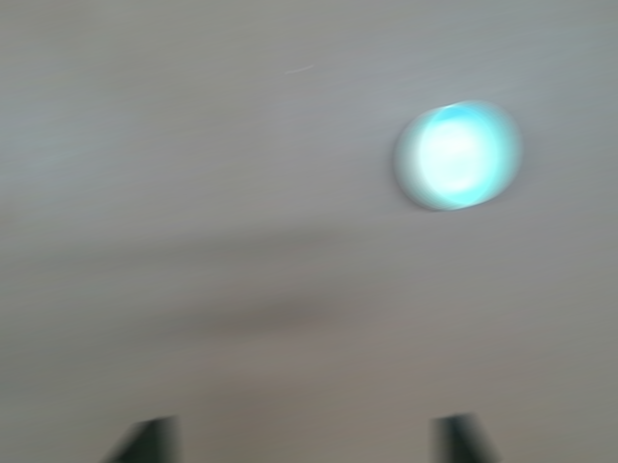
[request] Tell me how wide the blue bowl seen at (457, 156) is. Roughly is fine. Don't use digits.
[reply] twelve centimetres
